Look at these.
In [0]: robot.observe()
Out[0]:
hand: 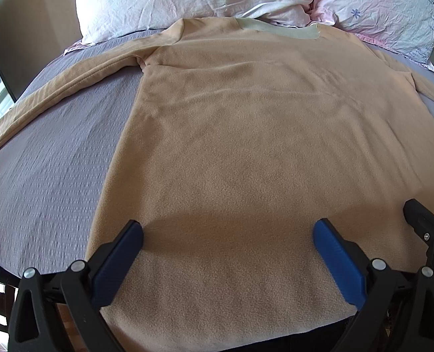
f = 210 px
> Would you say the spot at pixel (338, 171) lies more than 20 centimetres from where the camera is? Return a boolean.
False
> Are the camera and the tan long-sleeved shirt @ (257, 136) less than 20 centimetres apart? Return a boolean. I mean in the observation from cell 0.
True
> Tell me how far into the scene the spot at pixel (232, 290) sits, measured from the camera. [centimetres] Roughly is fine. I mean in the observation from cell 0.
9 centimetres.
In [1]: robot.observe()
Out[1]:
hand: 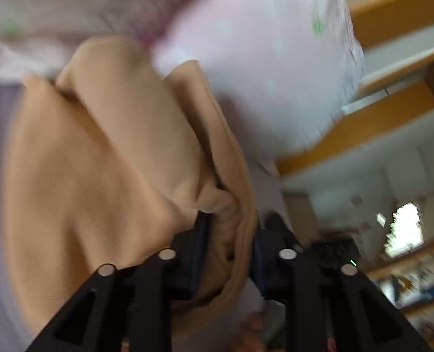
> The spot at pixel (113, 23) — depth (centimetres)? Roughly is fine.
13 centimetres.
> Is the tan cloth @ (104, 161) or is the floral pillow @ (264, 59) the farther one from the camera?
The floral pillow.
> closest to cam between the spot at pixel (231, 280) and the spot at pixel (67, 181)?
The spot at pixel (231, 280).
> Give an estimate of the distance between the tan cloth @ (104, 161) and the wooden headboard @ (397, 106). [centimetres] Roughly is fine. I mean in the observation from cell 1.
172 centimetres.
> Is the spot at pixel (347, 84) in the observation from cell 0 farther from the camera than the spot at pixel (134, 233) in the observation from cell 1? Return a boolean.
True
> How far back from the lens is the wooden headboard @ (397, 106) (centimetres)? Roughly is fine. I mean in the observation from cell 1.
99 centimetres.
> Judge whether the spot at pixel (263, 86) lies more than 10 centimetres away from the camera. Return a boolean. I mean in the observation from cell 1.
True
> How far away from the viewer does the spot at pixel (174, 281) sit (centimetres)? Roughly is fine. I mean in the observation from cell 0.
9 centimetres.
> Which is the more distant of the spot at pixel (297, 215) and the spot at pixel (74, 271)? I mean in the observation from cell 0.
The spot at pixel (297, 215).
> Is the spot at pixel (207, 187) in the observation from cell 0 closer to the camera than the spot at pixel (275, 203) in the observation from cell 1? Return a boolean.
True
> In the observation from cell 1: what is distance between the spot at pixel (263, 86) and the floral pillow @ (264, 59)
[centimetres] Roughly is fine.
4 centimetres.
